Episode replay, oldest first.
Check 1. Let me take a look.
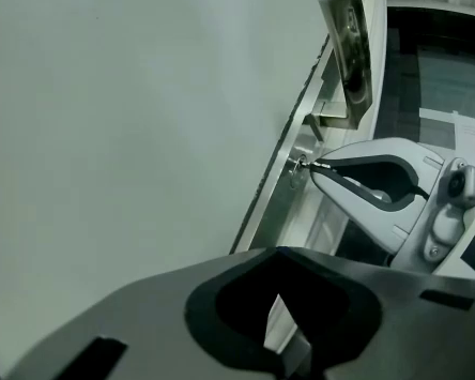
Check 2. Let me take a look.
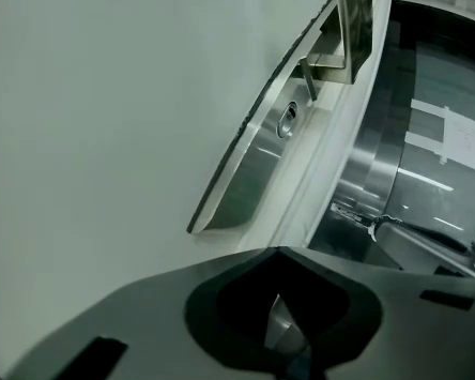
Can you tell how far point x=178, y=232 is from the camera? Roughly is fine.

121 millimeters.

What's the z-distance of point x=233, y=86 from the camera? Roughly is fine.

100 millimeters.

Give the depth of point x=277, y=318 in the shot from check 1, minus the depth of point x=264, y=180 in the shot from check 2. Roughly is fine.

45 millimeters.

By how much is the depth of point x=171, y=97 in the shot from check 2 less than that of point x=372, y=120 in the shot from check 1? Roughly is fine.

148 millimeters.

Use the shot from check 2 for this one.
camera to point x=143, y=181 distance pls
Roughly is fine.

88 millimeters.

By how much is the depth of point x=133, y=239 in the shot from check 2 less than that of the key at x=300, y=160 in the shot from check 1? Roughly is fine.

67 millimeters.

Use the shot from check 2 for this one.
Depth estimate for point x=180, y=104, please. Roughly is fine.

83 millimeters.

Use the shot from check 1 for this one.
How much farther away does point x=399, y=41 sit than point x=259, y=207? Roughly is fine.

207 millimeters.

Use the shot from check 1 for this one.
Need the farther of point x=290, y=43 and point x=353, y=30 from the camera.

Point x=290, y=43.

